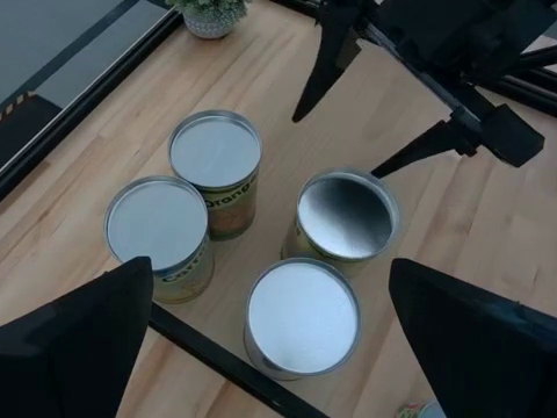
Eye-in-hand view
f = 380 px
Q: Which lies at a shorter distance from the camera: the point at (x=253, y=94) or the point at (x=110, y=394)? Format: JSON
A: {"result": "point at (x=110, y=394)"}
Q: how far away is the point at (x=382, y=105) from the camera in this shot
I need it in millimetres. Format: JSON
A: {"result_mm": 427}
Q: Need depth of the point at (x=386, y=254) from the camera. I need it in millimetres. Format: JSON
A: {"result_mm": 508}
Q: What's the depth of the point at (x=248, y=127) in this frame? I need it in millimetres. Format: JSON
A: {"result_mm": 279}
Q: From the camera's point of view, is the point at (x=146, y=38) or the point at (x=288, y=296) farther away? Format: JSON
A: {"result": "point at (x=146, y=38)"}
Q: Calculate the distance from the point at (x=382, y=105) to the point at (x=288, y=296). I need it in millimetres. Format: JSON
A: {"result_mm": 283}
